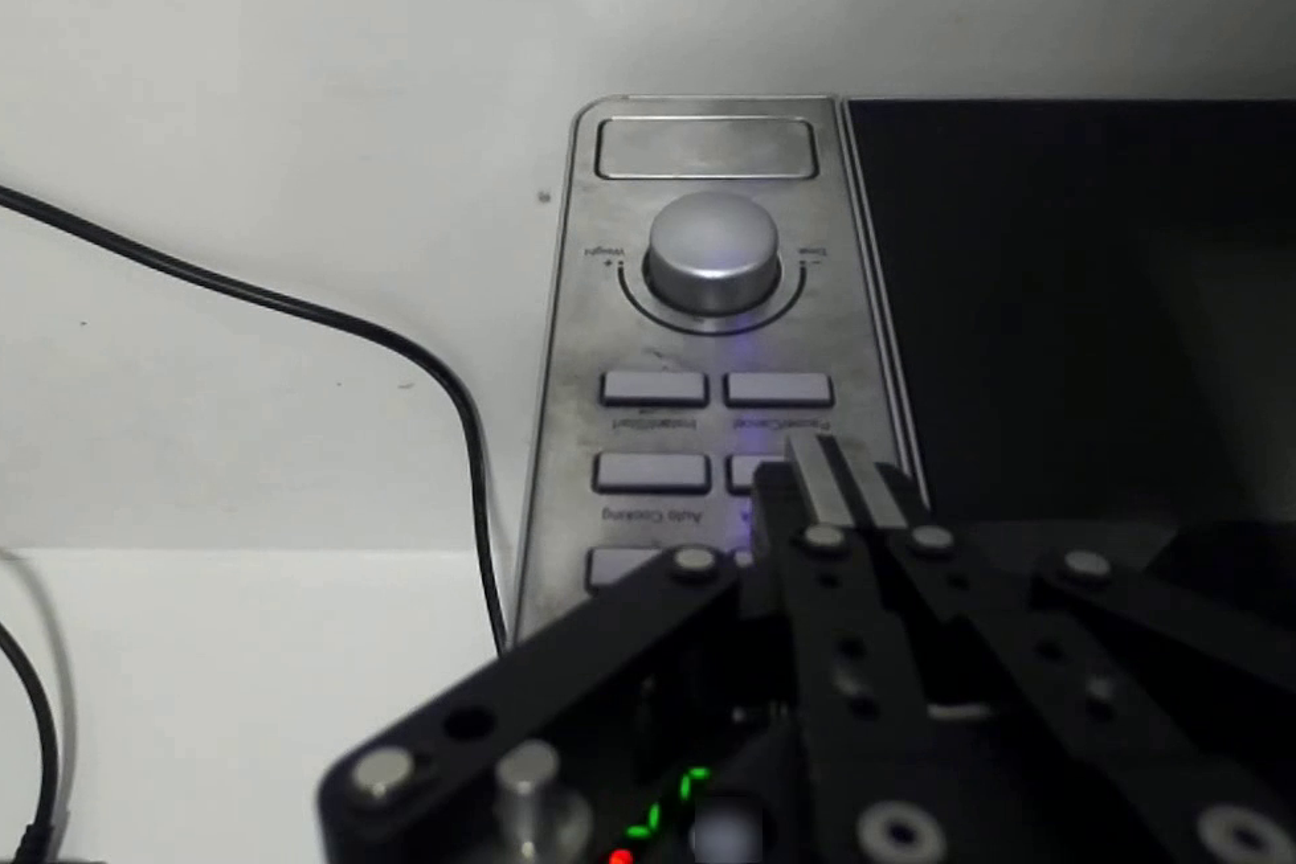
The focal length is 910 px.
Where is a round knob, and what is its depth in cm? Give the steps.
Pixel: (714, 250)
Edges: (645, 254), (779, 254)
Size in pixels = 779 − 645 = 134 px
True size ≈ 3.1 cm
Depth = focal length × true size ÷ size in pixels = 910 × 3.1 ÷ 134 = 21.1 cm
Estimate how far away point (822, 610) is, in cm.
10.4
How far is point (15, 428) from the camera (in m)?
0.428
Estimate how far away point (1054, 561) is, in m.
0.119
